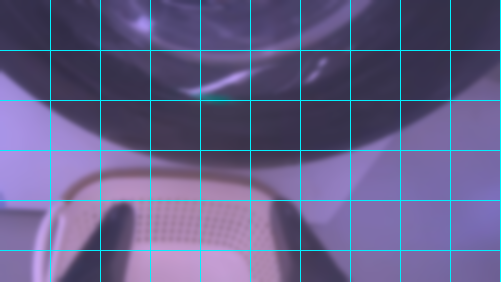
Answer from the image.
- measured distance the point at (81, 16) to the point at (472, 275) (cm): 70.0
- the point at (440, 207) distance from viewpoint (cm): 72.9
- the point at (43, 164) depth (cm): 39.9
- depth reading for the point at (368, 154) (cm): 48.2
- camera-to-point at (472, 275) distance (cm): 61.8
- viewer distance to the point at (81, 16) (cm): 28.1
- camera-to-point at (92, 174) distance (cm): 38.9
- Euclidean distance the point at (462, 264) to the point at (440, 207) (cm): 12.8
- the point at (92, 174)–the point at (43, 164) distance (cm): 7.1
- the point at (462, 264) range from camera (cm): 63.0
